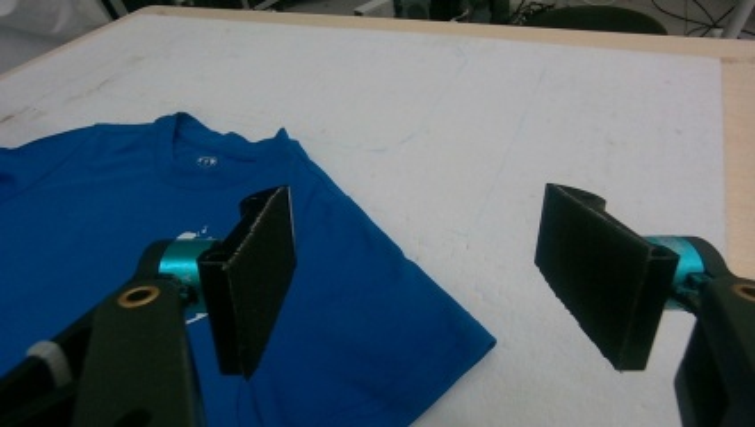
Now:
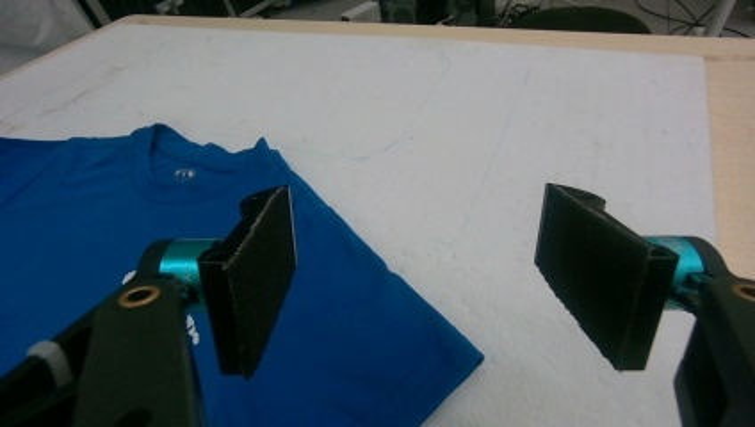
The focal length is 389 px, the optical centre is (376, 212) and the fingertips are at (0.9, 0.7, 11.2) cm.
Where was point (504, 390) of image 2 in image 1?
[515, 372]
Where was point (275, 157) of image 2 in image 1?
[295, 147]
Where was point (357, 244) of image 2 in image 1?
[374, 232]
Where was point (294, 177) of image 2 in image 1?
[313, 166]
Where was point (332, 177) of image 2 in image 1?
[350, 167]
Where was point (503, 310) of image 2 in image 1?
[515, 298]
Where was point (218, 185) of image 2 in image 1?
[239, 173]
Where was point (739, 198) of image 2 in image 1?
[750, 198]
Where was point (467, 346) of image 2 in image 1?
[480, 330]
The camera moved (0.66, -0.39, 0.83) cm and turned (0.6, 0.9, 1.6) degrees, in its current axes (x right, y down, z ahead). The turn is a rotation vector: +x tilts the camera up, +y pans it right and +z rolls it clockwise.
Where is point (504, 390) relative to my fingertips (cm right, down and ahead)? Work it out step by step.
Match in image 1: (515, 372)
Lens distortion: small
Corrected for the turn = (515, 372) rotated by (-0.6, -0.9, -1.6) degrees = (513, 372)
Shift in y = 372 - 390 = -18 px
Pixels from centre = 372 - 212 = 160 px
Depth = (focal length * move down - pixels from centre * move ahead) / shift = (389 * (-0.39) - 160 * 0.83) / (-18) = (-151.71 - 132.8) / (-18) = -284.51 / (-18) = 15.8 cm
Right of the camera = (x - centre x) * depth / focal length = (504 - 376) * 15.8 / 389 = 5.2 cm
Down from the camera = (y - centre y) * depth / focal length = (390 - 212) * 15.8 / 389 = 7.2 cm
Offset = (right, down, depth) - fingertips = (5.2, 7.2, 15.8) - (0.9, 0.7, 11.2) = (4.3, 6.5, 4.6) cm
Is that point where the fingertips would close? no
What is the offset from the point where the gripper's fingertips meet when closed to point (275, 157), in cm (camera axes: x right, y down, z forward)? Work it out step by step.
Match in image 1: (295, 147)
Lens distortion: small
Corrected for the turn = (295, 147) rotated by (-0.6, -0.9, -1.6) degrees = (287, 153)
Shift in x = 287 - 275 = 12 px
Pixels from centre = 287 - 376 = -89 px
Depth = (focal length * move right - pixels from centre * move ahead) / shift = (389 * 0.66 - (-89) * 0.83) / 12 = (256.74 - (-73.87)) / 12 = 330.61 / 12 = 27.6 cm
Right of the camera ≈ -7.3 cm
Down from the camera ≈ -4.0 cm
Offset = (right, down, depth) - fingertips = (-7.3, -4.0, 27.6) - (0.9, 0.7, 11.2) = (-8.2, -4.7, 16.4) cm
Is that point where the fingertips would close? no
